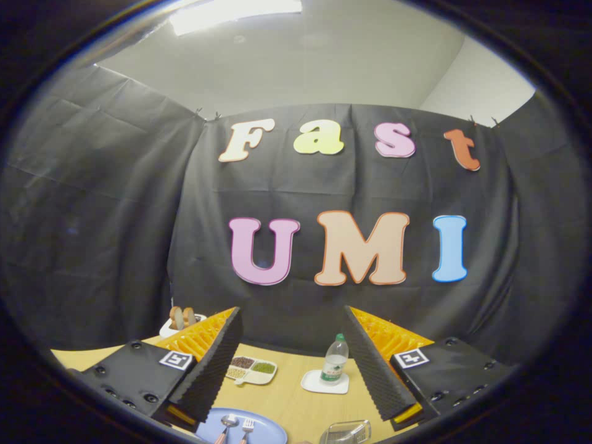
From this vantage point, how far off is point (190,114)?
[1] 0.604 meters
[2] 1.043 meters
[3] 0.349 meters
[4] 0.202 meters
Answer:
2
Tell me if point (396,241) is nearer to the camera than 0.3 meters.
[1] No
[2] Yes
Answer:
1
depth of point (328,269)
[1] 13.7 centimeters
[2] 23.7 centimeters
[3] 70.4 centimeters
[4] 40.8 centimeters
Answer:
3
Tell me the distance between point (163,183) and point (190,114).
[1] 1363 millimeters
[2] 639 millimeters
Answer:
2
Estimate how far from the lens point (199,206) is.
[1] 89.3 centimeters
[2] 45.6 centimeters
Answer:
1
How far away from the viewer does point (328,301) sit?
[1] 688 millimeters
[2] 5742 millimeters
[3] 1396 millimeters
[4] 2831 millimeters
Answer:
1
